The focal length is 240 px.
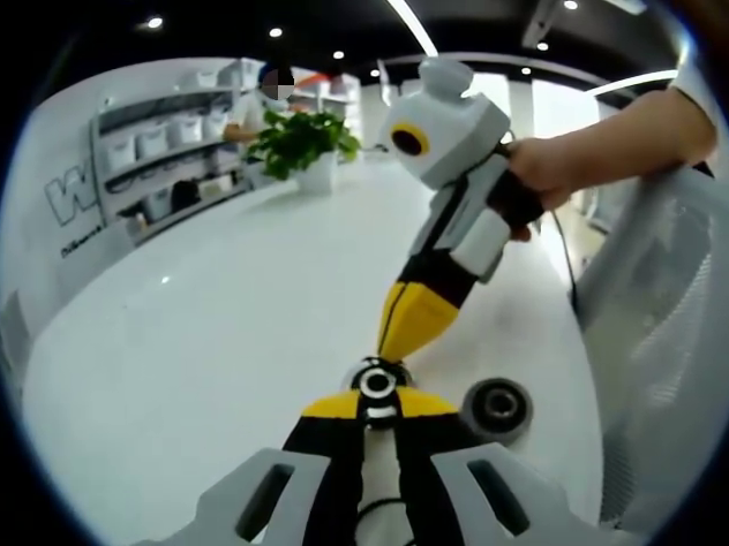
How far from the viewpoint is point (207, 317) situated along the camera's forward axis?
9.02 inches

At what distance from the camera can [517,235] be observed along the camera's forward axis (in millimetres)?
155

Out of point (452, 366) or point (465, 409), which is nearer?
point (465, 409)

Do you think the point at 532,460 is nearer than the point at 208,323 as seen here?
Yes

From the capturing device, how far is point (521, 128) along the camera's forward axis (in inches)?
134.95

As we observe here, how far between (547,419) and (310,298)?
22.7cm

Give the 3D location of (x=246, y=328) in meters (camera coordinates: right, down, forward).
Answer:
(-0.112, 0.052, 0.209)

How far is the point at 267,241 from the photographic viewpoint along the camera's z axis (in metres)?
0.413

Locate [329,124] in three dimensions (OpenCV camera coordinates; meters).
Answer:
(-0.109, -0.445, 0.634)

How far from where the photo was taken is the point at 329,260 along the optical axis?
311 millimetres

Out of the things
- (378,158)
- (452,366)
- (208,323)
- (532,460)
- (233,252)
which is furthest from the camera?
(378,158)

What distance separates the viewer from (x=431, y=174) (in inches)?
6.29

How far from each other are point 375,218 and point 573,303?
1.161 ft

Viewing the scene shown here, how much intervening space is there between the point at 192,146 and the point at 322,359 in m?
2.224

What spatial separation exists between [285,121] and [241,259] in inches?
21.28

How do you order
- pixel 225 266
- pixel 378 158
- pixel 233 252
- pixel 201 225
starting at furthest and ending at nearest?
pixel 378 158, pixel 201 225, pixel 233 252, pixel 225 266

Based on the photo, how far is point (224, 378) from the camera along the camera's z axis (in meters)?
0.157

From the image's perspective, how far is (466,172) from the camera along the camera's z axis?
14.3 centimetres

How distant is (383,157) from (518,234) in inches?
78.01

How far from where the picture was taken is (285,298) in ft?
0.809

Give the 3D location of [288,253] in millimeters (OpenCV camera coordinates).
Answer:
(-111, -28, 348)

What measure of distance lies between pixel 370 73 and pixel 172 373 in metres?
5.608
